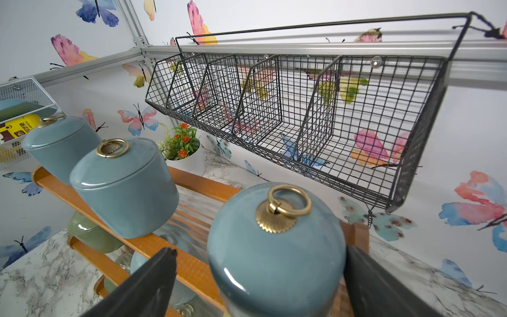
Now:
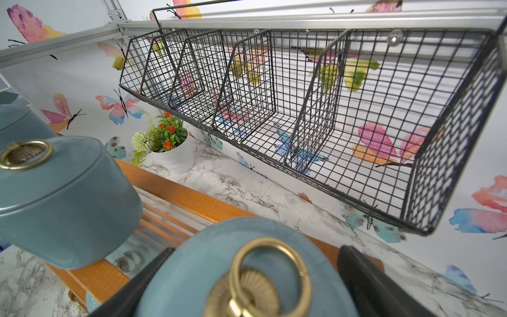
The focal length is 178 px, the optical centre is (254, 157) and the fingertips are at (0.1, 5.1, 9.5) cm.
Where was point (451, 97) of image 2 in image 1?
[422, 106]
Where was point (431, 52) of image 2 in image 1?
[404, 73]
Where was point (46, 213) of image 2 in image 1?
[123, 191]
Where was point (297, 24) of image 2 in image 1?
[299, 51]
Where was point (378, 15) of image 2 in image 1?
[363, 45]
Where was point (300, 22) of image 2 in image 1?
[302, 49]
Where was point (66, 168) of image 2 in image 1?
[137, 159]
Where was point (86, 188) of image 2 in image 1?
[147, 175]
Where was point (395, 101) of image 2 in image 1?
[381, 110]
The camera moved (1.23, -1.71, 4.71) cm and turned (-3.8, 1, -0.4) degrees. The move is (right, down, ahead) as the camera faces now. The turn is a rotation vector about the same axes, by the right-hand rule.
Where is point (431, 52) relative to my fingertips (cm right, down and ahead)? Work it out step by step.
Match in image 1: (404, 73)
Lens distortion: small
Corrected for the turn = (404, 73) rotated by (3.8, -1, 0.4) degrees = (404, 61)
Disparity in x = 404 − 431 = -27 px
Pixels from centre = 404 − 254 = 150 px
Depth = (focal length × move right − pixels from centre × move ahead) ÷ disparity = (178 × 1.23 − 150 × 4.71) ÷ (-27) = (218.94 − 706.5) ÷ (-27) = -487.56 ÷ (-27) = 18.1 cm
Right of the camera ≈ 18.1 cm
Down from the camera ≈ -10.0 cm
Offset = (right, down, depth) − fingertips = (18.1, -10.0, 18.1) − (0.1, 5.1, 9.5) = (18.0, -15.1, 8.6) cm
Between the fingers? no
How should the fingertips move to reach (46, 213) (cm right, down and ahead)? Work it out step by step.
Match in image 1: (123, 191)
Lens distortion: small
Corrected for the turn = (123, 191) rotated by (3.8, -1, 0.4) degrees = (119, 178)
Disparity in x = 119 − 46 = 73 px
Pixels from centre = 119 − 254 = -135 px
Depth = (focal length × move right − pixels from centre × move ahead) ÷ disparity = (178 × 1.23 − (-135) × 4.71) ÷ 73 = (218.94 − (-635.85)) ÷ 73 = 854.79 ÷ 73 = 11.7 cm
Right of the camera ≈ -13.8 cm
Down from the camera ≈ 3.4 cm
Offset = (right, down, depth) − fingertips = (-13.8, 3.4, 11.7) − (0.1, 5.1, 9.5) = (-13.9, -1.7, 2.2) cm
Between the fingers? no
